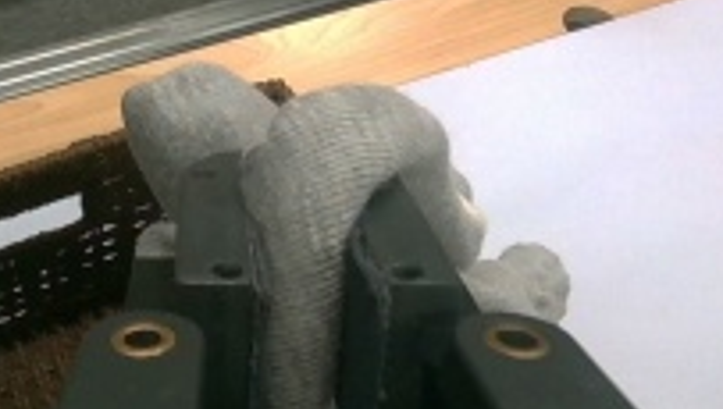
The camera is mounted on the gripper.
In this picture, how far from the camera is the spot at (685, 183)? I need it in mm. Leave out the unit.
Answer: 528
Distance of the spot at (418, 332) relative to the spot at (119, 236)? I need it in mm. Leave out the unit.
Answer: 290
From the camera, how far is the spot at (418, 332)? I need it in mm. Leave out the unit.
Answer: 79
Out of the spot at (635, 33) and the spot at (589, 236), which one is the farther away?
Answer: spot at (635, 33)
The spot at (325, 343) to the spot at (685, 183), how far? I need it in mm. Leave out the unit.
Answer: 483
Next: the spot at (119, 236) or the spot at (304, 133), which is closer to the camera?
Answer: spot at (304, 133)
